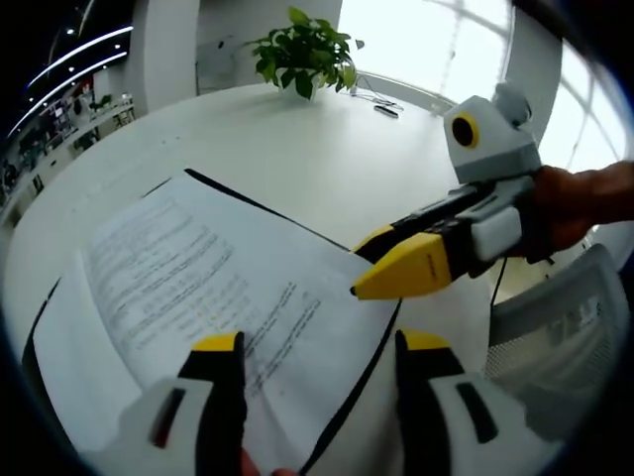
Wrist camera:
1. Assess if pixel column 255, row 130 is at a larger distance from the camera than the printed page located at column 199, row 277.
Yes.
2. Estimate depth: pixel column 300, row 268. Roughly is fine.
16 centimeters.
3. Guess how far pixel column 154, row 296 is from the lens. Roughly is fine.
12 centimeters.
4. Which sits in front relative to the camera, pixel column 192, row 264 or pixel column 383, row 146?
Pixel column 192, row 264.
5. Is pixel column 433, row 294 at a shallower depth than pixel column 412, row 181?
Yes.
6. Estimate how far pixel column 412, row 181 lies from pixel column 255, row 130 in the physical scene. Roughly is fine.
32 centimeters.
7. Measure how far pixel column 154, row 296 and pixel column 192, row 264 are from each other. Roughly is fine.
4 centimeters.
